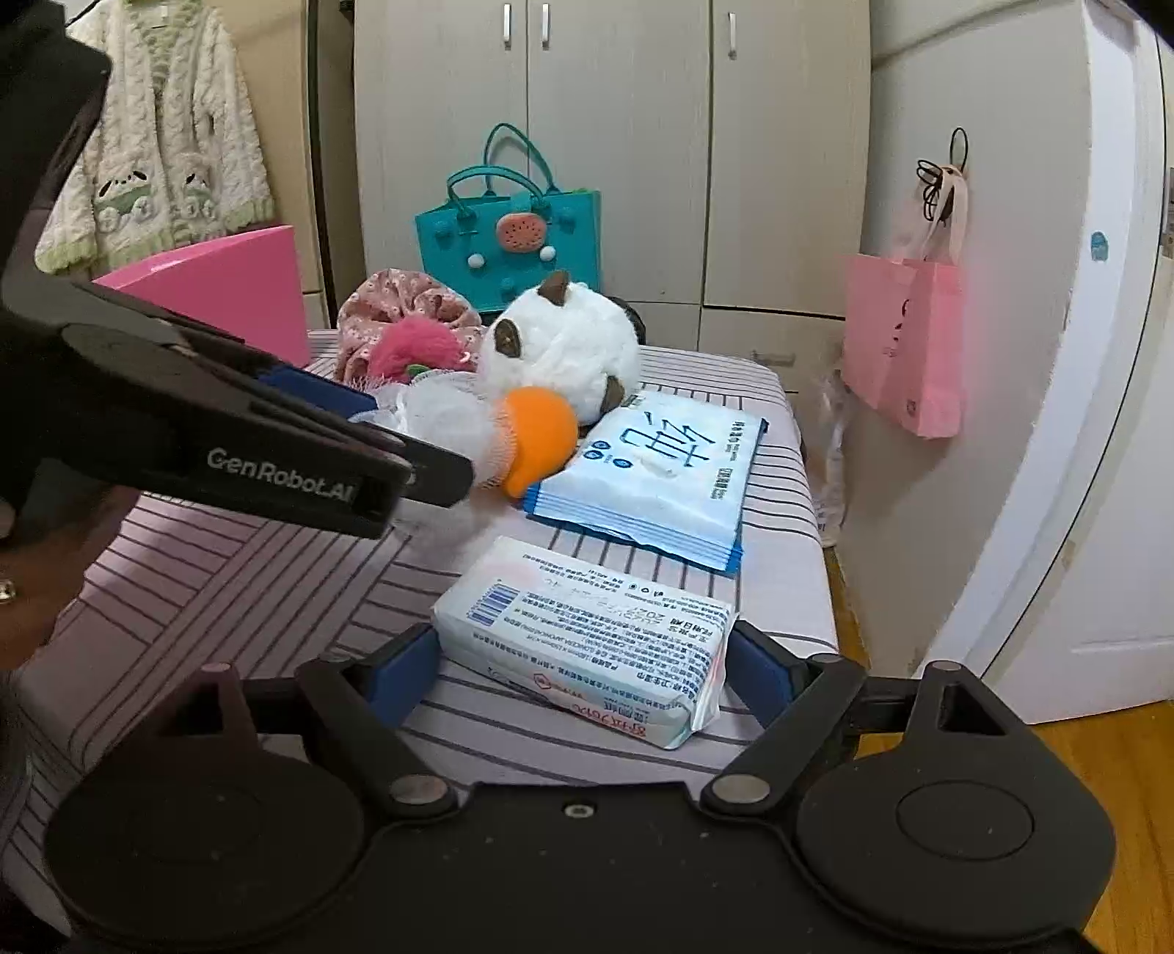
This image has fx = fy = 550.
(1) Would the blue tissue pack at pixel 658,475 need a longer hook than the white tissue pack at pixel 621,650 to pull it in to the camera?
Solution: yes
(2) With two side-by-side cameras at this spot, which would have the smaller pixel offset between views: the white tissue pack at pixel 621,650 or the blue tissue pack at pixel 658,475?
Solution: the blue tissue pack
(3) Sweeping your gaze up the frame from its lower edge, which would you notice first, the white tissue pack at pixel 621,650 or the orange egg-shaped sponge?
Solution: the white tissue pack
